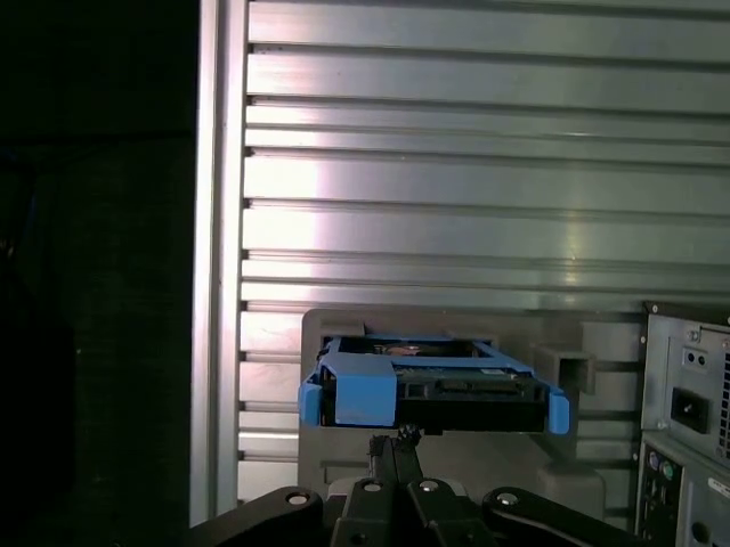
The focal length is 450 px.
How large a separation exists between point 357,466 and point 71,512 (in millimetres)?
1203

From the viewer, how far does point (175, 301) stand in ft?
3.767

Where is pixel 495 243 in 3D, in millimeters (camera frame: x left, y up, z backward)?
(-103, 29, -352)

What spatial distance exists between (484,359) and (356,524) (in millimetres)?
167

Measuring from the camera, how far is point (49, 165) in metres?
1.141

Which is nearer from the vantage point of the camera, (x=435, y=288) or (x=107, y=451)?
(x=435, y=288)

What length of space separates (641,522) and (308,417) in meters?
0.313

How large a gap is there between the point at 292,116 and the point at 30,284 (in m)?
1.140

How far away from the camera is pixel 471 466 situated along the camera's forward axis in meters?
0.353

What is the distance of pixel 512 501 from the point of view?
111mm

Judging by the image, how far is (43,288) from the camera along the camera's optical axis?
1.148 metres

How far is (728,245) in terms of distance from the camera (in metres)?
0.355

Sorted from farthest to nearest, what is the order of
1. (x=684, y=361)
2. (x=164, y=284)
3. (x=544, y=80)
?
(x=164, y=284) > (x=544, y=80) > (x=684, y=361)

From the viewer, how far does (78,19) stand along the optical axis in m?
1.139

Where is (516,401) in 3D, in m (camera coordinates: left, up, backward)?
(-0.068, -0.054, -0.201)

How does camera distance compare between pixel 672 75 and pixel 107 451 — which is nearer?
pixel 672 75

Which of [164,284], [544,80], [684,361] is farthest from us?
[164,284]

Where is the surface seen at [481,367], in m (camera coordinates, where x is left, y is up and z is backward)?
(-0.060, -0.045, -0.230)

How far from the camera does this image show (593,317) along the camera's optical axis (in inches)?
14.00

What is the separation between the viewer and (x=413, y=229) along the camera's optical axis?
0.352m

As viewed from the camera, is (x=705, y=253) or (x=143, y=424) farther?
(x=143, y=424)

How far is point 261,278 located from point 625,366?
0.973ft

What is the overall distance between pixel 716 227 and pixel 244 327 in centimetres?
38.1
